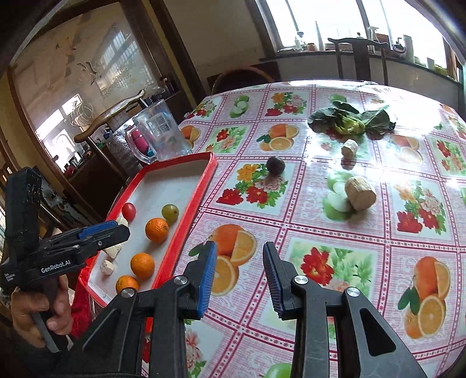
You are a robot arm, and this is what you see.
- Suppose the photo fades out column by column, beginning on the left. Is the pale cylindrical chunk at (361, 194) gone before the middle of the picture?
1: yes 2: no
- 2
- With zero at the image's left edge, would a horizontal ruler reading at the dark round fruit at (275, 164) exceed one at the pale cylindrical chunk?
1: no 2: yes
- 1
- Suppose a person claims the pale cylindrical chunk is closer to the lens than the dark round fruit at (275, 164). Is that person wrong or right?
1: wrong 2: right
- 2
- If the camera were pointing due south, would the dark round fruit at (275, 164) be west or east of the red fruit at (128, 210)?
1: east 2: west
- 2
